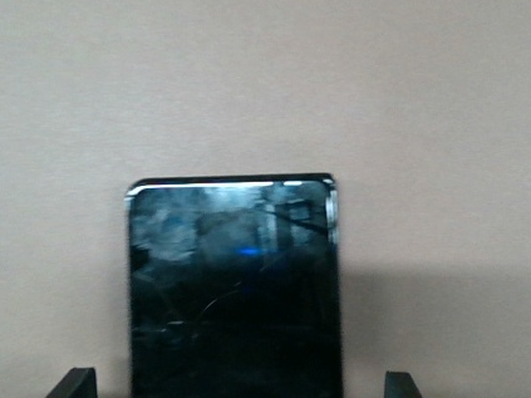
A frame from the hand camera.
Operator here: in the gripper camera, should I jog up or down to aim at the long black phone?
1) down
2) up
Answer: 2
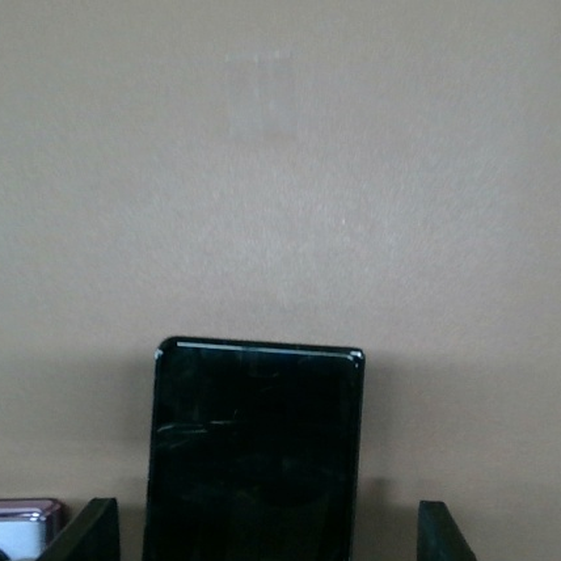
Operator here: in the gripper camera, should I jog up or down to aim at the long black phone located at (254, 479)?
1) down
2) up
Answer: 2
